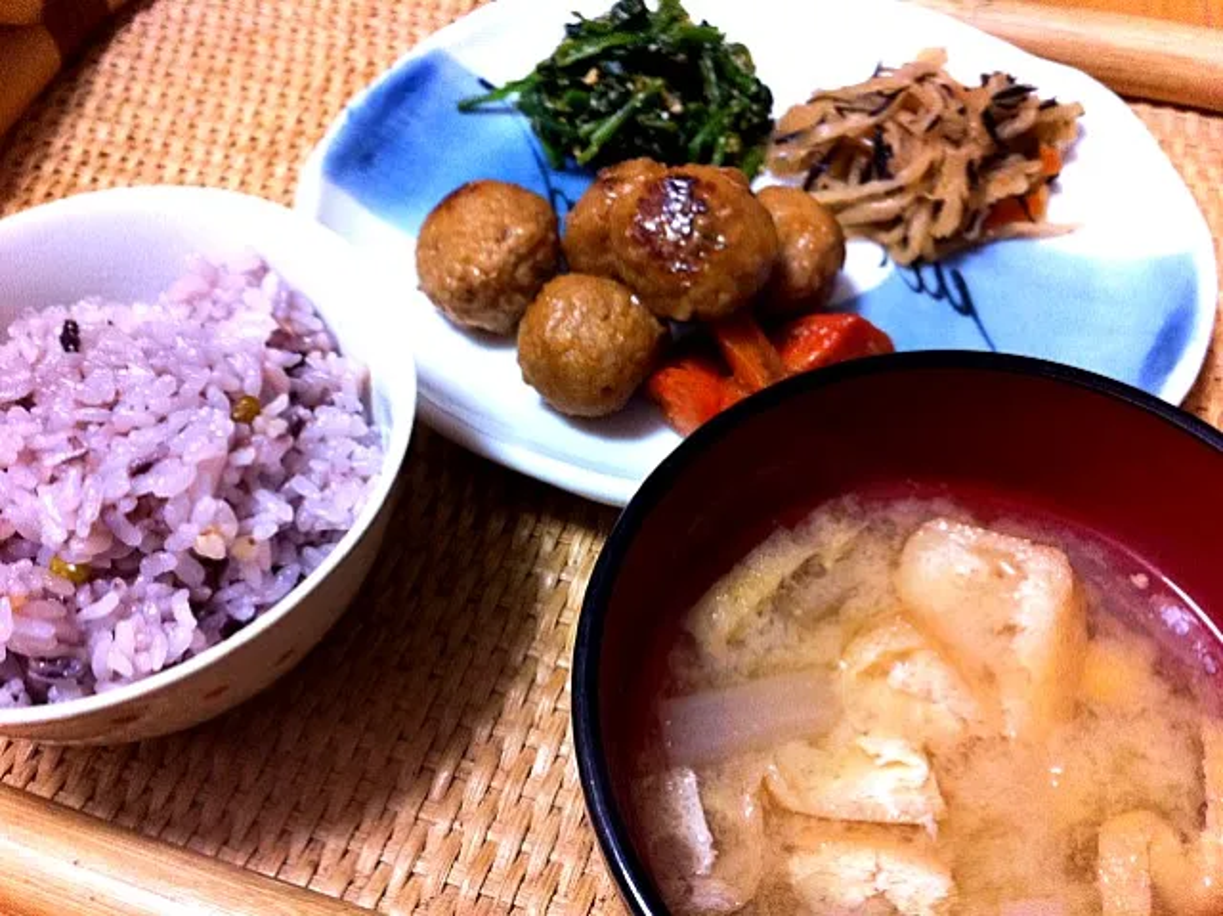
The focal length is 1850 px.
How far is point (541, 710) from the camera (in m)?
0.37
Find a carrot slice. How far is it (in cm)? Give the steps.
Location: (828, 341)
Edge pixels: (778, 347), (889, 337)
Span in pixels = sqrt((889 - 778)**2 + (347 - 337)**2) = 111 px
Actual span ~ 2.5 cm
Distance = focal length * actual span / span in pixels = 1850 * 2.5 / 111 = 41.7 cm
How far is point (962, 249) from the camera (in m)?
0.44
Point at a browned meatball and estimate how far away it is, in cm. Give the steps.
Location: (692, 243)
Edge pixels: (612, 224), (772, 261)
Span in pixels = sqrt((772 - 612)**2 + (261 - 224)**2) = 164 px
Actual span ~ 3.5 cm
Distance = focal length * actual span / span in pixels = 1850 * 3.5 / 164 = 39.5 cm
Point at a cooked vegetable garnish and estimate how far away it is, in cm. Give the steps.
Location: (929, 157)
Edge pixels: (769, 153), (1059, 161)
Span in pixels = sqrt((1059 - 769)**2 + (161 - 153)**2) = 290 px
Actual span ~ 7.2 cm
Distance = focal length * actual span / span in pixels = 1850 * 7.2 / 290 = 45.9 cm
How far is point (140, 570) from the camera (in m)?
0.34
